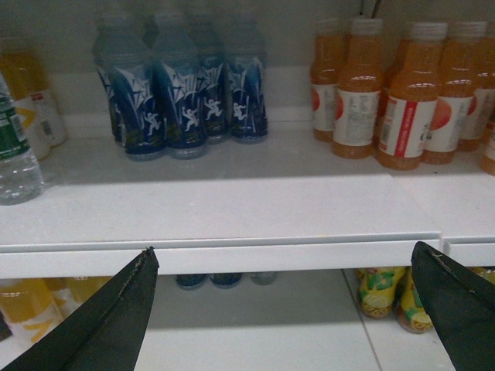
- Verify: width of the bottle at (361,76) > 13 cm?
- no
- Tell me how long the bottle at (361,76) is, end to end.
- 19.2 cm
